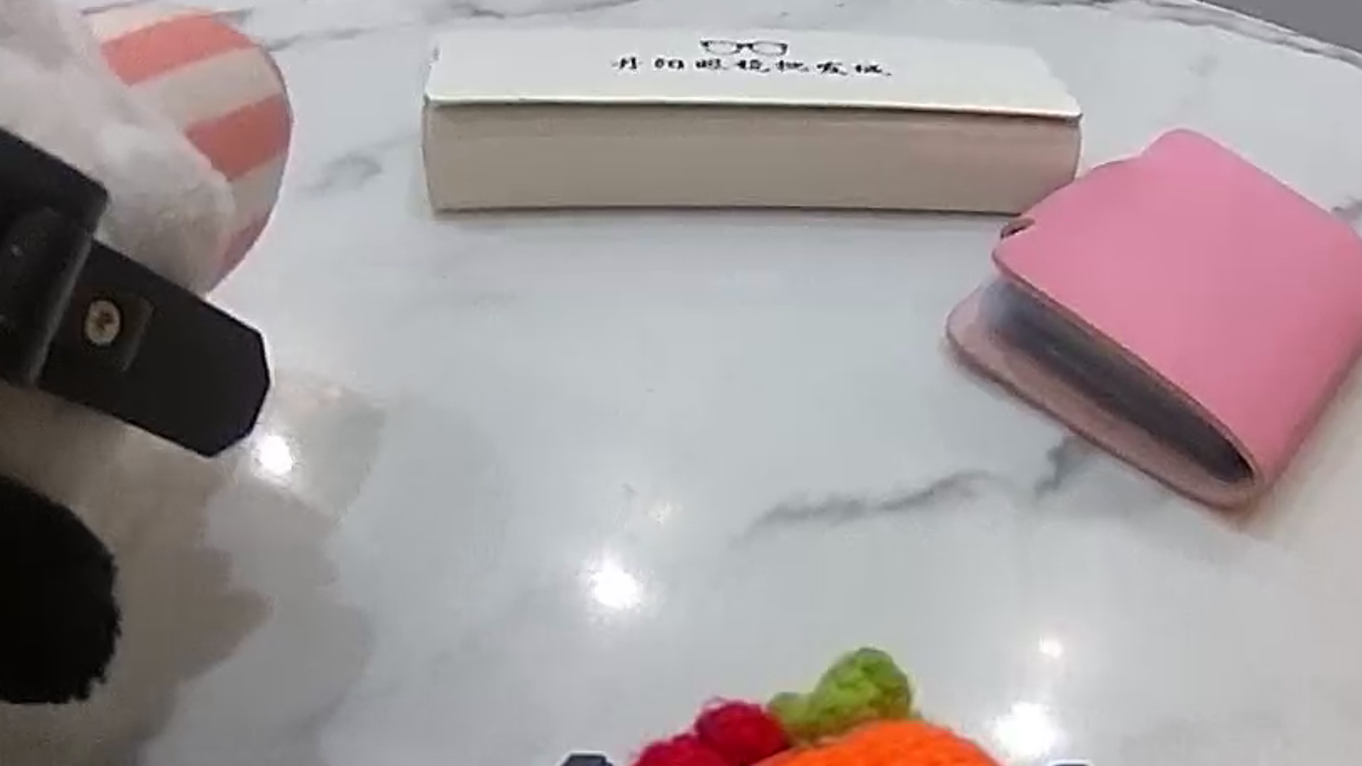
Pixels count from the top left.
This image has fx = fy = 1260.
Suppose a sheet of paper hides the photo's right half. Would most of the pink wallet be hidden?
yes
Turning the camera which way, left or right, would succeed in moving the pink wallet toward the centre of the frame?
right
